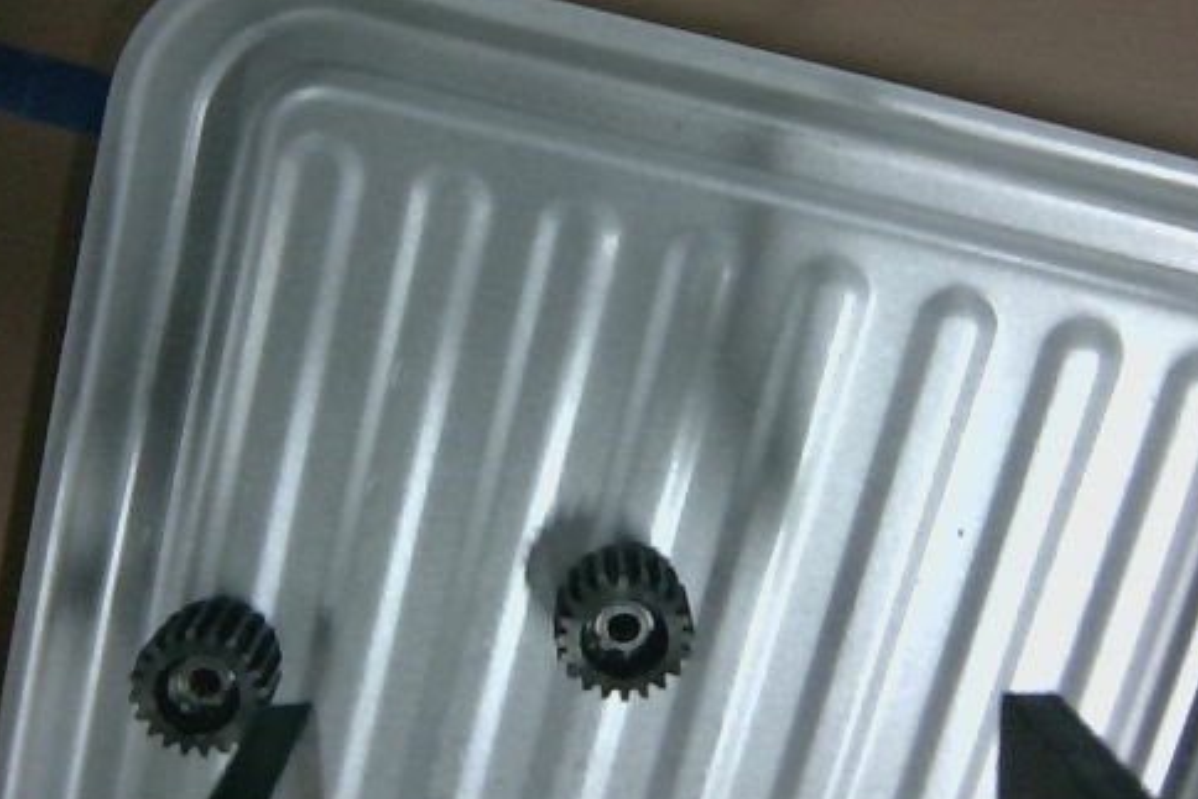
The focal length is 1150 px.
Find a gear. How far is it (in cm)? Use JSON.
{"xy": [624, 622], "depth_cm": 18.0}
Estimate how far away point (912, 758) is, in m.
0.19
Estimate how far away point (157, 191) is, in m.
0.17
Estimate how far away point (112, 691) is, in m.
0.19
